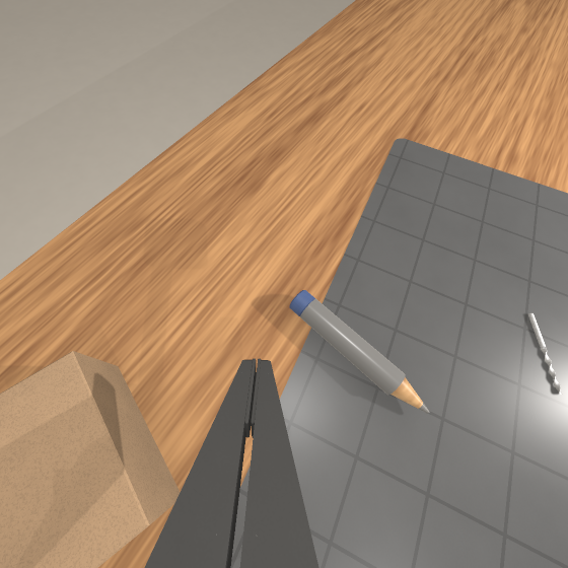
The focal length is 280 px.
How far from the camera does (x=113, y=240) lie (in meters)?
0.242

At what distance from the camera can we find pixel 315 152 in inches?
11.71

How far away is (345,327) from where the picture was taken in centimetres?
19.9

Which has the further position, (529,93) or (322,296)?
(529,93)

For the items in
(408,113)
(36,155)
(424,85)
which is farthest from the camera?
(36,155)

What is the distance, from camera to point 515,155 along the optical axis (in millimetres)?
308

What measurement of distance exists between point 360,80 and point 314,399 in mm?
378

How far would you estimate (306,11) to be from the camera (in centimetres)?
165.3

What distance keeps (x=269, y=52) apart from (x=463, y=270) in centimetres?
170.5

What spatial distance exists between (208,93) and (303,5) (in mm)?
992

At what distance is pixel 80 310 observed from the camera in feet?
0.703

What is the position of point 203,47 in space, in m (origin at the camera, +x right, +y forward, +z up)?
(-0.412, 1.451, 1.210)

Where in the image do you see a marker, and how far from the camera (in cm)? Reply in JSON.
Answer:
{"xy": [355, 349], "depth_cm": 19.1}

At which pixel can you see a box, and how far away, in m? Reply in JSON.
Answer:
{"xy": [76, 467], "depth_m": 0.130}

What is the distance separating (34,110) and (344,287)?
5.371 ft

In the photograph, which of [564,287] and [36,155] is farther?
[36,155]

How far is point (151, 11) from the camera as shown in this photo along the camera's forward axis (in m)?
1.583

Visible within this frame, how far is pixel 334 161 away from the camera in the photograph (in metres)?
0.293

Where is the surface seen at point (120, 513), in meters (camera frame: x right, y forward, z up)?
(-0.071, 0.123, -0.100)
